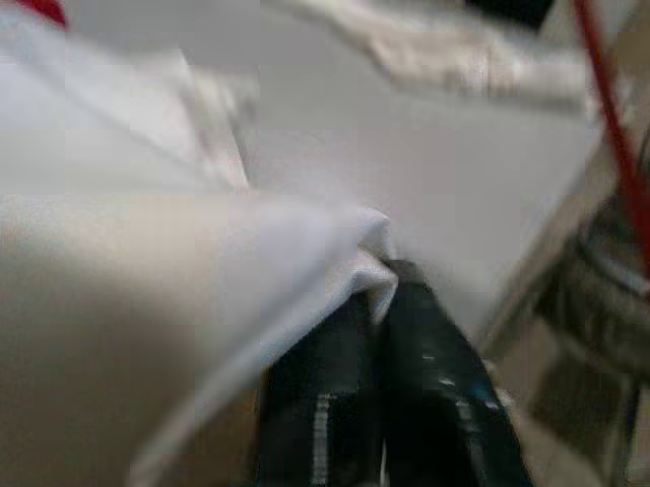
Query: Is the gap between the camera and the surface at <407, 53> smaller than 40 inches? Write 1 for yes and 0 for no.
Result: 1
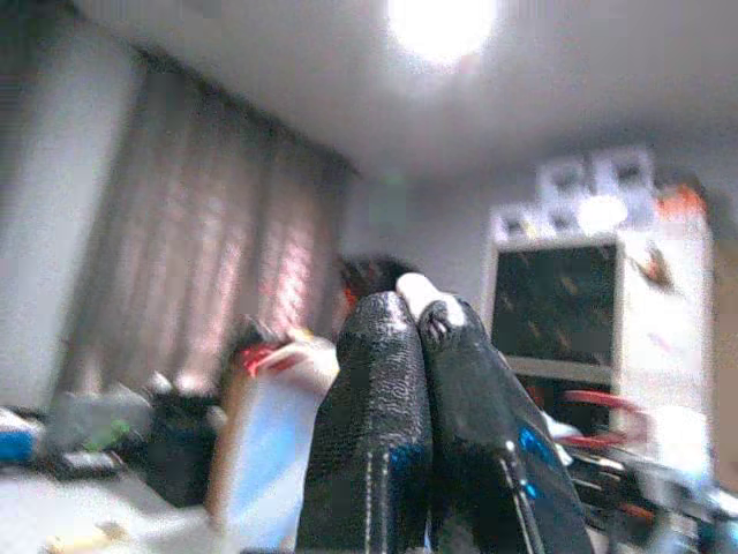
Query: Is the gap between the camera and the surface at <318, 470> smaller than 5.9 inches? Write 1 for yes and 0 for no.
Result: 1
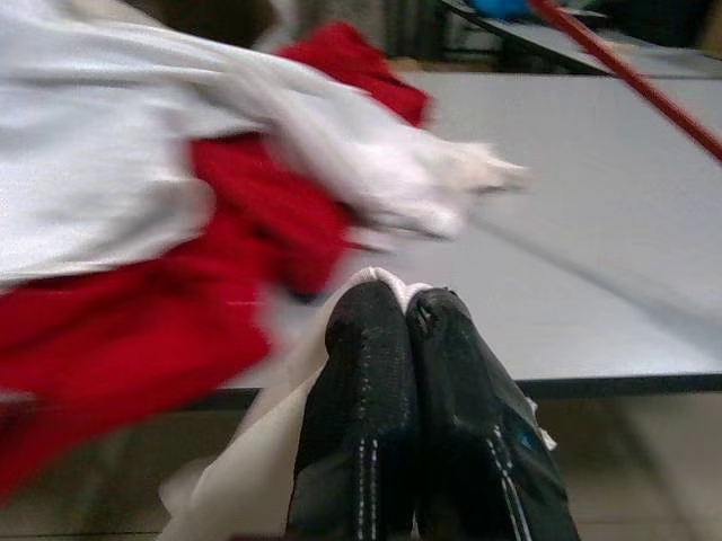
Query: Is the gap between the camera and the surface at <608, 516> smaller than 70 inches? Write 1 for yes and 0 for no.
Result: 1
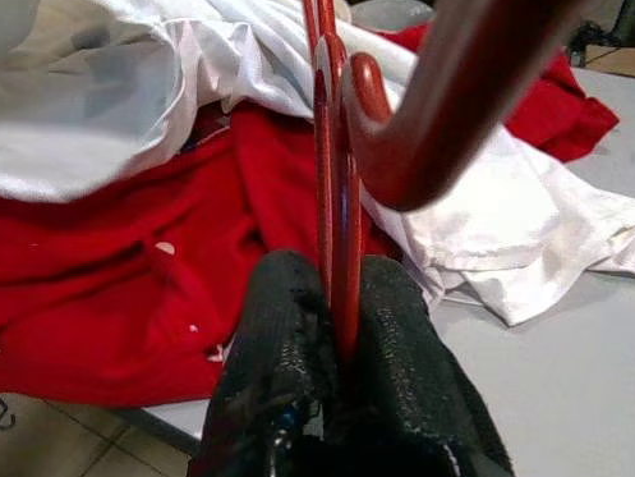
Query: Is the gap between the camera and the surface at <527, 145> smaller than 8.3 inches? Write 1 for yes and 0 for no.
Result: 0
